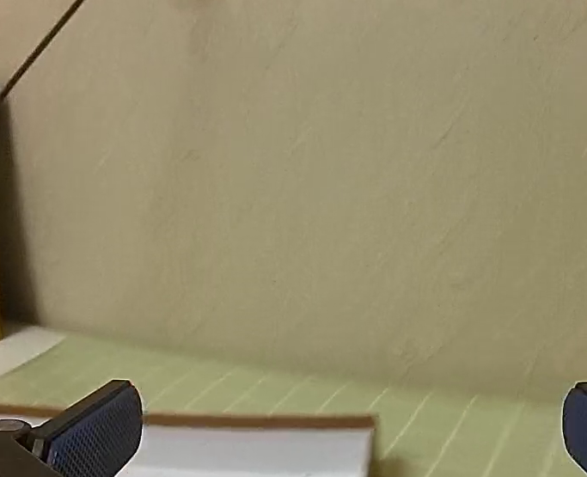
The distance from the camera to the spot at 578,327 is 46 cm.
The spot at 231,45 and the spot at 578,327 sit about 39 cm from each other.
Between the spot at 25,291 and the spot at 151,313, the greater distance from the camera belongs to the spot at 25,291.
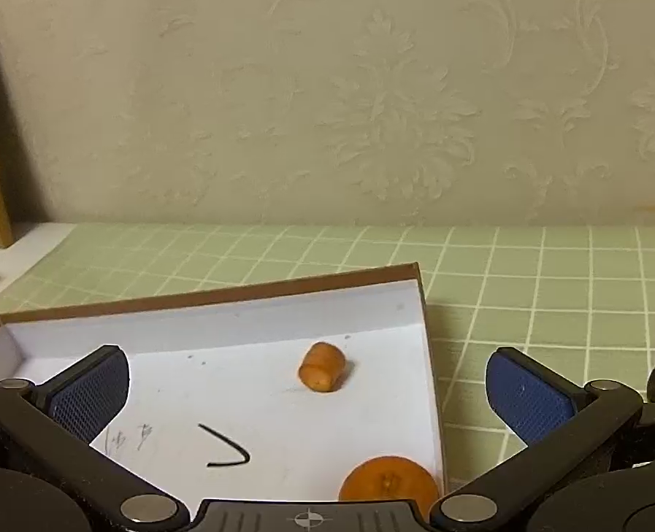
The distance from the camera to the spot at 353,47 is 42 cm.
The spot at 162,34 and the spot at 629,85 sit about 42 cm from each other.
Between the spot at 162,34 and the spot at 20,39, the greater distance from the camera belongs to the spot at 20,39.
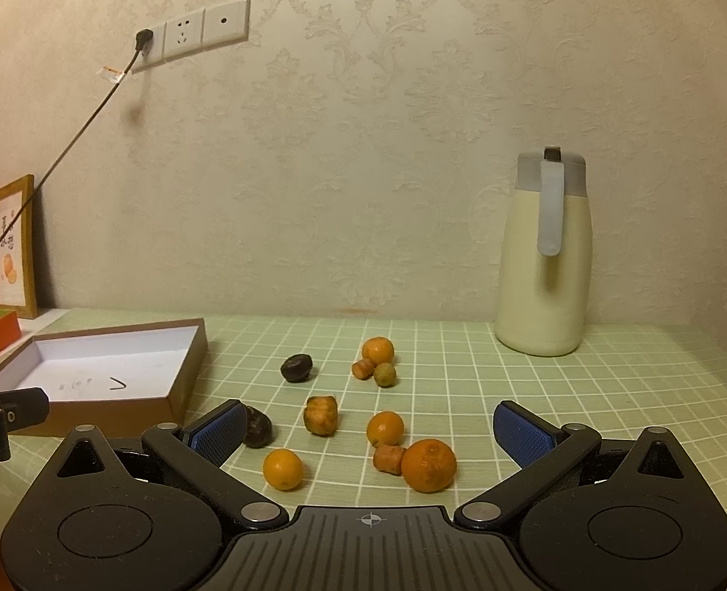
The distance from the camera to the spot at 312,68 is 51 cm.
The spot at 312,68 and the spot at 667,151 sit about 62 cm from each other.
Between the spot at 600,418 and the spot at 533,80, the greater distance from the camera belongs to the spot at 533,80.
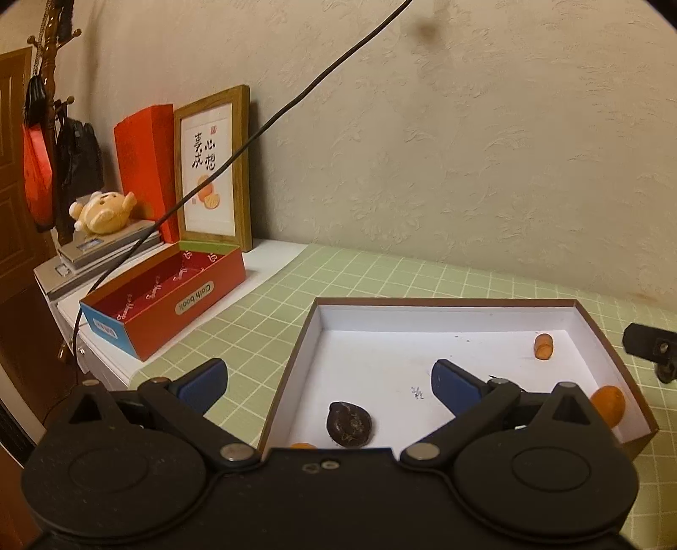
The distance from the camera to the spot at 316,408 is 27 cm.
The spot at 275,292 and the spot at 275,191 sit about 27 cm from each other.
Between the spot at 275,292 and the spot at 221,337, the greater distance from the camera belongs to the spot at 275,292.
